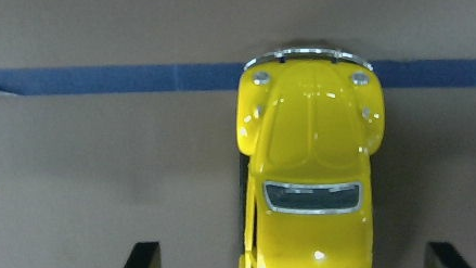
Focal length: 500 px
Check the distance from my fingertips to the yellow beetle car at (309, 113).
4.8 cm
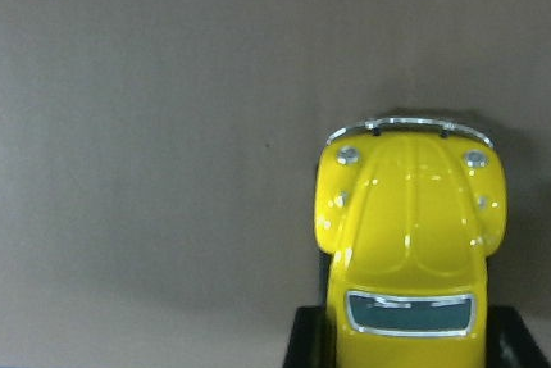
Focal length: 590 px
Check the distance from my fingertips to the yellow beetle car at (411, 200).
4.9 cm
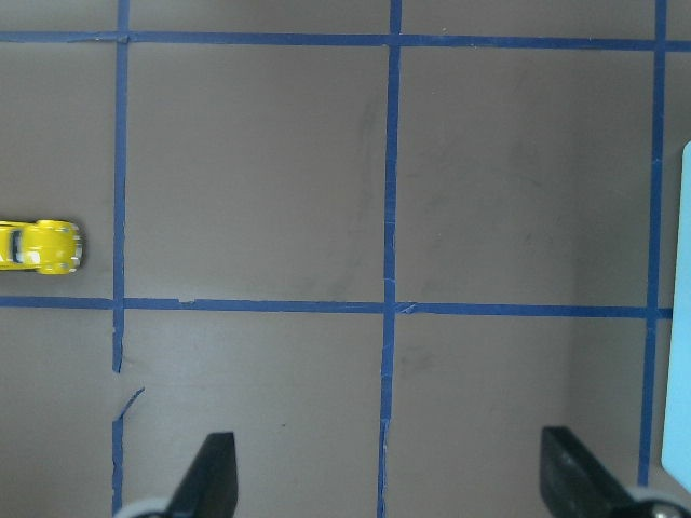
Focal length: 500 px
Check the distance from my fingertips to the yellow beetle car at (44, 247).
38.9 cm
